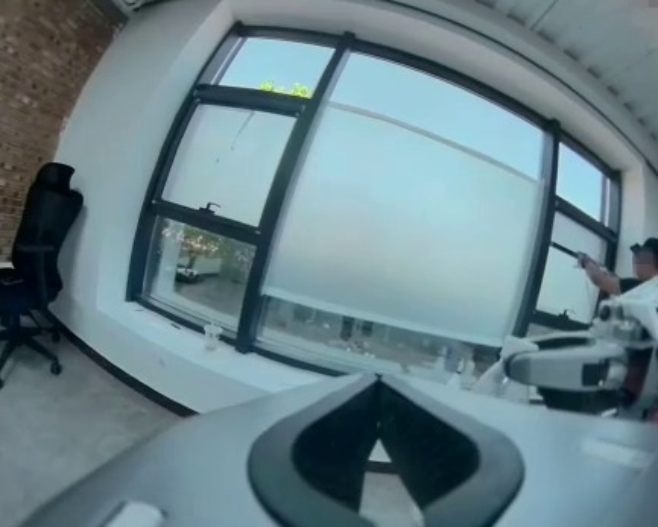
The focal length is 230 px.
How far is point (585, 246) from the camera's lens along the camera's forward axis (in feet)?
3.309

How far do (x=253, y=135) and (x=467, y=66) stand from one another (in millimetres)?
1412

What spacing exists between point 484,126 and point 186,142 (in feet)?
6.301

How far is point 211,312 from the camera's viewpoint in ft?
4.359

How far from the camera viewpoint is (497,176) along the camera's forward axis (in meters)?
1.124

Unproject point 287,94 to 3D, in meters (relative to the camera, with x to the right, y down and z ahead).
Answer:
(-0.277, -0.990, 1.194)

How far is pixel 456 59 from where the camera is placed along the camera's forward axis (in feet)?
3.285

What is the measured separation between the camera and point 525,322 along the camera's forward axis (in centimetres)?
105.8

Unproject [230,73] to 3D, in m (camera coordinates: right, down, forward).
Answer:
(-0.729, -1.280, 1.286)

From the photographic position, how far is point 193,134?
1.303 m

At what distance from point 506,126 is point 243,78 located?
179.2cm

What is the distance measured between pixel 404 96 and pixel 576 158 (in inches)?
56.06

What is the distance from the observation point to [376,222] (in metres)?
1.209

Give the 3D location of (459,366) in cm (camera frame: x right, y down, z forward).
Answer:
(76.6, 63.5, 116.0)

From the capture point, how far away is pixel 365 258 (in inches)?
47.93

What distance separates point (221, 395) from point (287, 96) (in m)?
1.609

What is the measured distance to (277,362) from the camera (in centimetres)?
117.9

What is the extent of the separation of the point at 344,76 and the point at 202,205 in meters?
1.174
